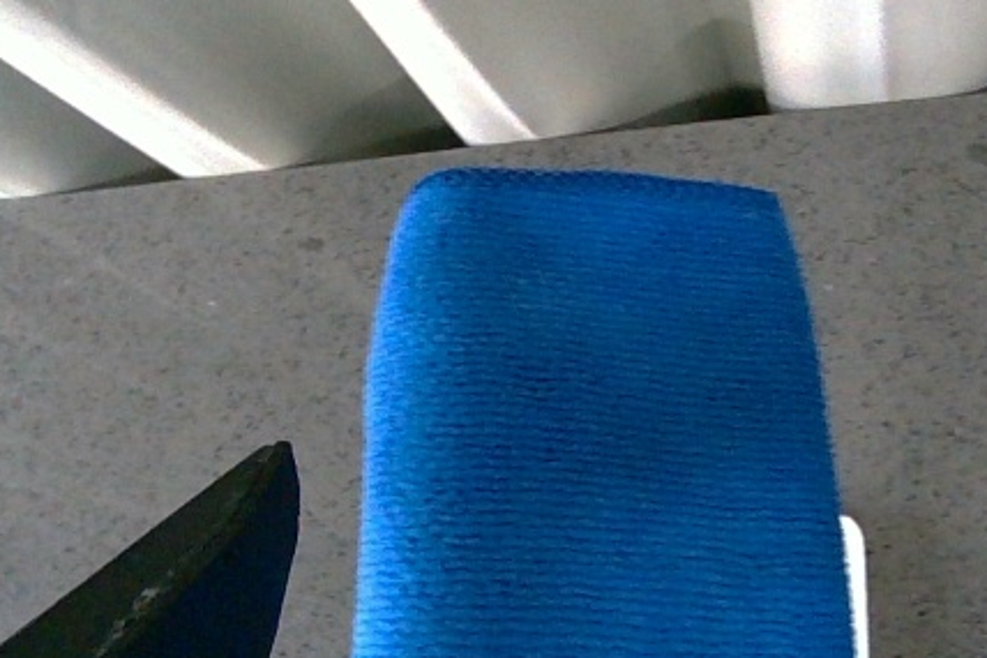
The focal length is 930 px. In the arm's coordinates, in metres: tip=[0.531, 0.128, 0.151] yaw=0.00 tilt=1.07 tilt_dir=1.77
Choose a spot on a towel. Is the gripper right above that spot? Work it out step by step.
Towel: pixel (600, 509)
Going straight down, the gripper lands at: (756, 610)
Offset right in the picture ~ -0.025 m
Offset up in the picture ~ 0.016 m
Picture right, in the arm's axes = (cos(yaw), sin(yaw)) = (cos(0.00), sin(0.00)) = (1.000, 0.000)
Picture up, in the arm's axes = (-sin(yaw), cos(yaw)) = (0.000, 1.000)
Move = offset right * picture right + offset up * picture up = -0.025 * (1.000, 0.000) + 0.016 * (0.000, 1.000) = (-0.025, 0.016) m
New position = tip + move = (0.531, 0.128) + (-0.025, 0.016) = (0.506, 0.144) m
Length of the move = sqrt((-0.025)**2 + 0.016**2) = 0.030 m
Lined up (within 0.02 m)? 0.030 >= 0.02, so no
